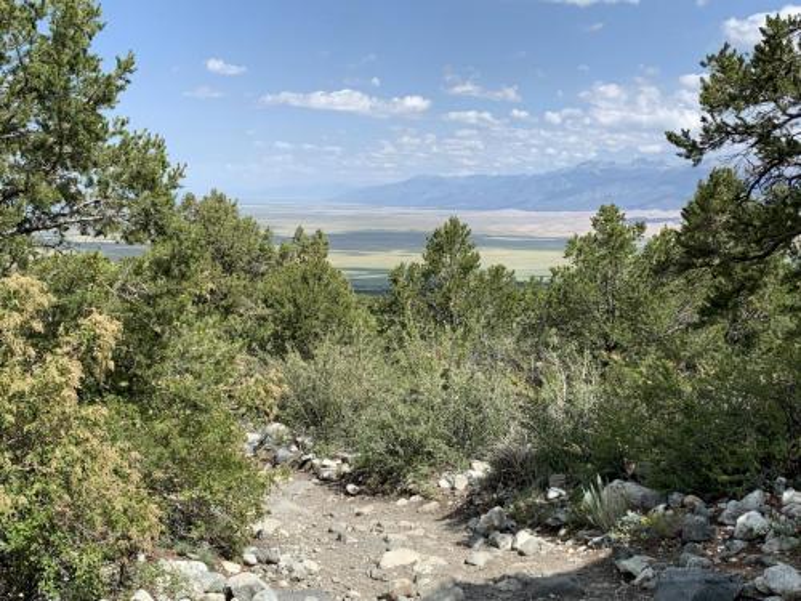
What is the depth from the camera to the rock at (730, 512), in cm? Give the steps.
Edge pixels: (739, 500), (724, 525)
True span across the view ≈ 26.0 cm
Span in the image = √((739 − 724)² + (525 − 500)²) = 29 px
Focal length ≈ 750 px
Distance from the camera = focal length × true span ÷ span in the image = 750 × 26.0 ÷ 29 = 672.4 cm
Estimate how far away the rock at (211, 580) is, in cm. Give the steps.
Edge pixels: (200, 582), (226, 582)
True span across the view ≈ 21.4 cm
Span in the image = 226 − 200 = 26 px
Distance from the camera = focal length × true span ÷ span in the image = 750 × 21.4 ÷ 26 = 617.3 cm
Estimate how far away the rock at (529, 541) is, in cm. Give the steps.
Edge pixels: (512, 545), (547, 545)
True span across the view ≈ 35.9 cm
Span in the image = 547 − 512 = 35 px
Distance from the camera = focal length × true span ÷ span in the image = 750 × 35.9 ÷ 35 = 769.3 cm
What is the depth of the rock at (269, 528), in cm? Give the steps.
Edge pixels: (254, 526), (280, 526)
True span across the view ≈ 29.7 cm
Span in the image = 280 − 254 = 26 px
Distance from the camera = focal length × true span ÷ span in the image = 750 × 29.7 ÷ 26 = 856.7 cm
